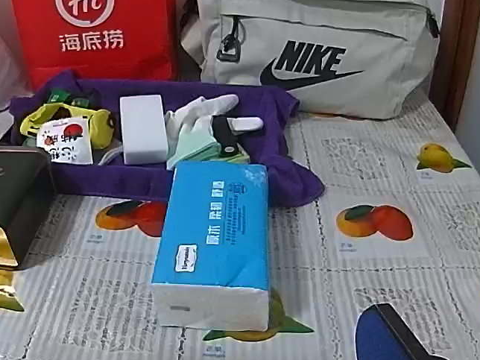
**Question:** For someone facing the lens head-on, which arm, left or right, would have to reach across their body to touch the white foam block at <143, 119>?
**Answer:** left

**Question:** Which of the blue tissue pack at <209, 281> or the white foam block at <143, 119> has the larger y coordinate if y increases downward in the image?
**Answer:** the blue tissue pack

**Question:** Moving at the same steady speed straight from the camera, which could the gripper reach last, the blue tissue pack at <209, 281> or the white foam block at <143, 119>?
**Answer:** the white foam block

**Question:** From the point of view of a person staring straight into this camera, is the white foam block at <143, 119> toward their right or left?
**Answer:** right

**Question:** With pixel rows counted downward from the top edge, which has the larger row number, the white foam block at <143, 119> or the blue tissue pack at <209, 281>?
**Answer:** the blue tissue pack

